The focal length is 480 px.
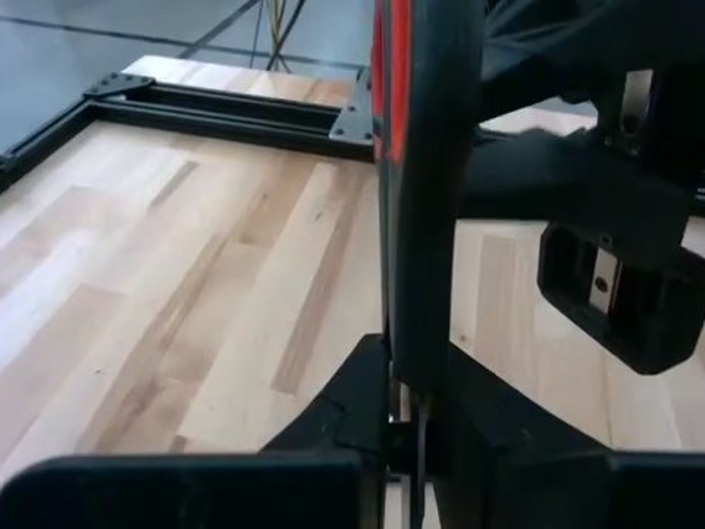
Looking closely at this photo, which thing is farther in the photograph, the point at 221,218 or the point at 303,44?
the point at 303,44

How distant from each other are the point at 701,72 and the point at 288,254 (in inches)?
12.70

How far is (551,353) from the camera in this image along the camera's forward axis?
0.34 metres

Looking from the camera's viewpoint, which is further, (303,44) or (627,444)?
(303,44)

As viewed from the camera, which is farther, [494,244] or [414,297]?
[494,244]

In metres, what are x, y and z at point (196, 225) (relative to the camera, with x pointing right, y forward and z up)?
(-0.140, 0.429, 0.035)

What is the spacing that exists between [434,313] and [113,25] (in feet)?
12.32

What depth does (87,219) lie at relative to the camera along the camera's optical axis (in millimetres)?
431

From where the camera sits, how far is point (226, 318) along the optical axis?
0.36 meters

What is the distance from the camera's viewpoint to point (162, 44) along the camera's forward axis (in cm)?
292.9

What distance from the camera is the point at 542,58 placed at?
10.0cm

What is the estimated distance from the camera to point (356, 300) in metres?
0.37

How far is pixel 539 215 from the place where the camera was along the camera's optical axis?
0.406 feet

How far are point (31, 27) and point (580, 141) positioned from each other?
3846 millimetres

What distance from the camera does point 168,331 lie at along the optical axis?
0.35 metres

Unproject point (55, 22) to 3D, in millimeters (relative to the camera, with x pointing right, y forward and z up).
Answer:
(-1927, 3091, 1565)

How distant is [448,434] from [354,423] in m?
0.02

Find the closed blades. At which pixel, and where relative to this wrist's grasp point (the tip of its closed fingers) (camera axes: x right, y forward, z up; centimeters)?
(420, 453), offset (0.0, -2.7, -1.3)
